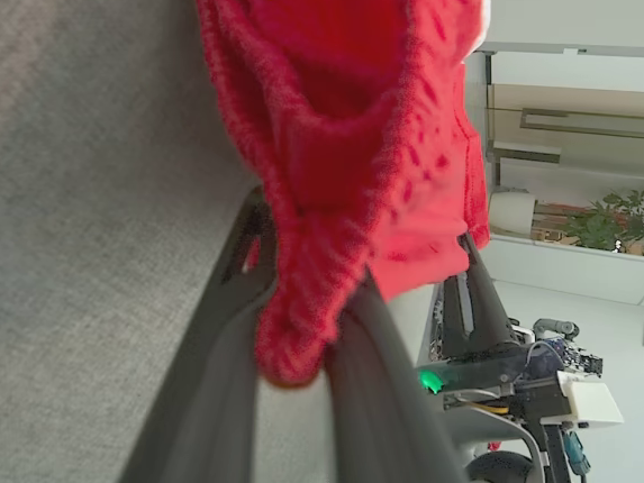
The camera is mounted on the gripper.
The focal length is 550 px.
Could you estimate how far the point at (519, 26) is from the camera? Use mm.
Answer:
about 841 mm
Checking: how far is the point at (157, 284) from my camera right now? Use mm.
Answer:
about 136 mm
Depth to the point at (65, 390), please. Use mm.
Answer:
about 124 mm
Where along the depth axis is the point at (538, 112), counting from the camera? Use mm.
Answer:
about 3478 mm
